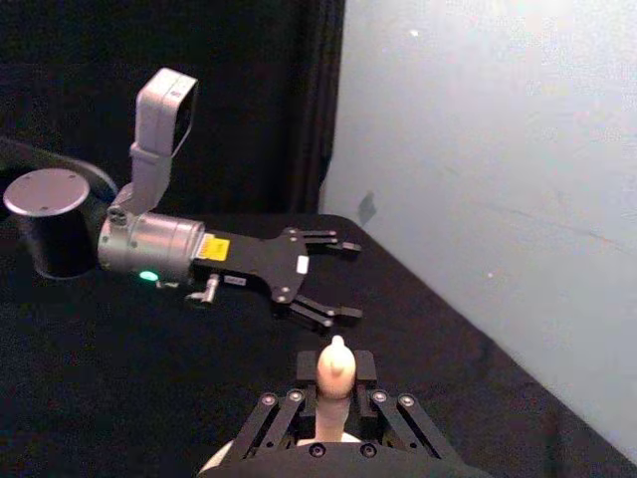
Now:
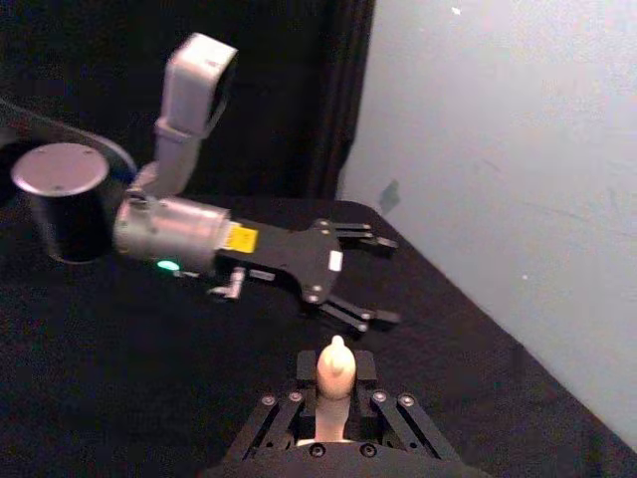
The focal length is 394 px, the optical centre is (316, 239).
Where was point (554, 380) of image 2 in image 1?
[520, 369]
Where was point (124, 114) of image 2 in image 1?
[109, 140]
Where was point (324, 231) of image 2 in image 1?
[293, 238]
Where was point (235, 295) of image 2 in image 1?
[209, 299]
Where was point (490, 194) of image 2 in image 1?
[454, 199]
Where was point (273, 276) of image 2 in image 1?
[244, 280]
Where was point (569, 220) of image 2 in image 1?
[523, 218]
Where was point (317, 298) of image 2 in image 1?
[285, 298]
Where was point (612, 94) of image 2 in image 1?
[549, 102]
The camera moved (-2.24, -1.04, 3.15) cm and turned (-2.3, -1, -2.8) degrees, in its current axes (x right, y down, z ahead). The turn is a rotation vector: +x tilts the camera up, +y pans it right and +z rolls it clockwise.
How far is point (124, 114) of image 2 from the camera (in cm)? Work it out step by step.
In image 1: (109, 140)
Lens distortion: small
Without the rotation = (109, 140) rotated by (2.3, 1, 2.8) degrees = (121, 114)
Disparity in x = 121 - 124 = -3 px, too small to triangulate
Depth by eye ≈ 78.6 cm
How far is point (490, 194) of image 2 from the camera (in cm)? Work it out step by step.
In image 1: (454, 199)
Lens distortion: small
Without the rotation = (454, 199) rotated by (2.3, 1, 2.8) degrees = (465, 190)
Disparity in x = 465 - 490 = -25 px
Pixels from centre = 465 - 316 = 149 px
Depth = (focal length * move right - pixels from centre * move ahead) / disparity = (394 * (-2.24) - 149 * 3.15) / (-25) = (-882.56 - 469.35) / (-25) = -1351.91 / (-25) = 54.1 cm
